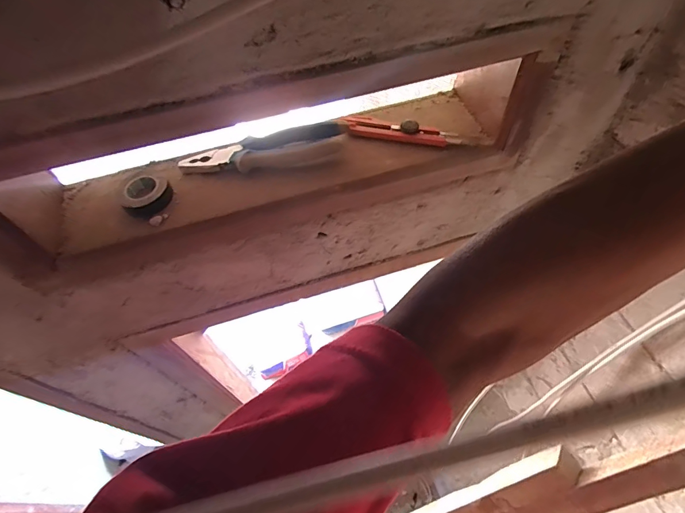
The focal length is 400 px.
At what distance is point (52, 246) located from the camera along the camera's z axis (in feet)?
1.475

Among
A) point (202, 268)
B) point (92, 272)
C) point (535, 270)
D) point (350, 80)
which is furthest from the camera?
point (202, 268)

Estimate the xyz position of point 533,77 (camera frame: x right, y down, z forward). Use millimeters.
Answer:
(196, -184, 415)

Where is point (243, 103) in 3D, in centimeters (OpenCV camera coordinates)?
(-8.4, -13.0, 34.2)

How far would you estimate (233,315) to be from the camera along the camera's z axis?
0.637 metres

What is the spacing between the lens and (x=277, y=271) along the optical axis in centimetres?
56.9

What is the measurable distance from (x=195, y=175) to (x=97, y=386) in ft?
1.615

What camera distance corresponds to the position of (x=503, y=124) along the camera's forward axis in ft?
1.517

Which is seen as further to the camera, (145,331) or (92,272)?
(145,331)

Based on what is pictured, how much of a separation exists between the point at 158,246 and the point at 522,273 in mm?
400

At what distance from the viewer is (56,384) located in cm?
68.0

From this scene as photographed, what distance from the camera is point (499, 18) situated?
0.347 meters

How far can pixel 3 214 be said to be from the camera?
0.376 m

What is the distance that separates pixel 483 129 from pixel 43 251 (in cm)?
52.3

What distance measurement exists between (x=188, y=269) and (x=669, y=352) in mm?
650

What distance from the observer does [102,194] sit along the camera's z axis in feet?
1.603

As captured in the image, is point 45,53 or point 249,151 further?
point 249,151

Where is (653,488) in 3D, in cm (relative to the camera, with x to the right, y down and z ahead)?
(35.3, 26.4, 45.9)

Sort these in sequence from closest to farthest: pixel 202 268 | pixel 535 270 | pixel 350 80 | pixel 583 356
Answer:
pixel 535 270 → pixel 350 80 → pixel 202 268 → pixel 583 356

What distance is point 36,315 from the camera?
495 mm

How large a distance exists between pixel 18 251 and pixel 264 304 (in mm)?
318

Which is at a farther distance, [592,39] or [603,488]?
[603,488]

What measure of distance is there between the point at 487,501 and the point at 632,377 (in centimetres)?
29.8
